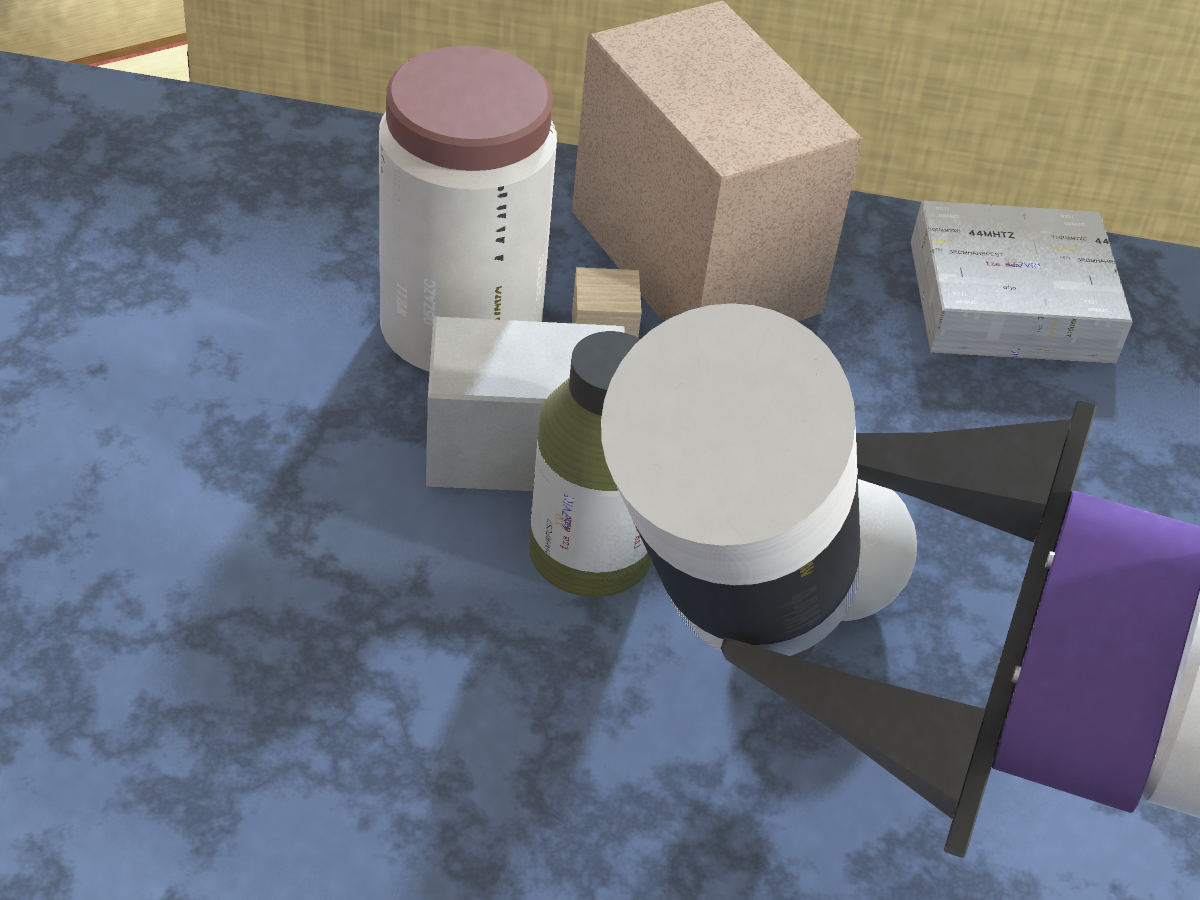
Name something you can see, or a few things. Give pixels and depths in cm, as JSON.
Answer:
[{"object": "bottle", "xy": [740, 473], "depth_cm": 43.1}]

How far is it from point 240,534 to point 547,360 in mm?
136

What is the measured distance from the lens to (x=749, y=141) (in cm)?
74.6

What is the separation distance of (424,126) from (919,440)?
0.819 ft

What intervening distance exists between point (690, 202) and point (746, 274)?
4.3 centimetres

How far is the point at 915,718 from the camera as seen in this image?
0.507 m

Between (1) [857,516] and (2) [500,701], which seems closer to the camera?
(1) [857,516]

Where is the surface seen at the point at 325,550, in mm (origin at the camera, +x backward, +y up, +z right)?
(-709, -38, -105)

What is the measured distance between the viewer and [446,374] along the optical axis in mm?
705

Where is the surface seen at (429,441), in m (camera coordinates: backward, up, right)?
(-0.715, 0.003, -0.066)

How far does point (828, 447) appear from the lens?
1.412 feet

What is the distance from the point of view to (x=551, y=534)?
0.688m

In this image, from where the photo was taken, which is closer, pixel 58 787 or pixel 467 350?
pixel 58 787

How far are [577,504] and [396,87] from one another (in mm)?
177

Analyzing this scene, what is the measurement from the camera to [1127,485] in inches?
30.23

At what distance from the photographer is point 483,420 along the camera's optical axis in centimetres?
70.7

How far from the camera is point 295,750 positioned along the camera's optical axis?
64.6 cm

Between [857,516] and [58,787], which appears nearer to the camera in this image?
[857,516]
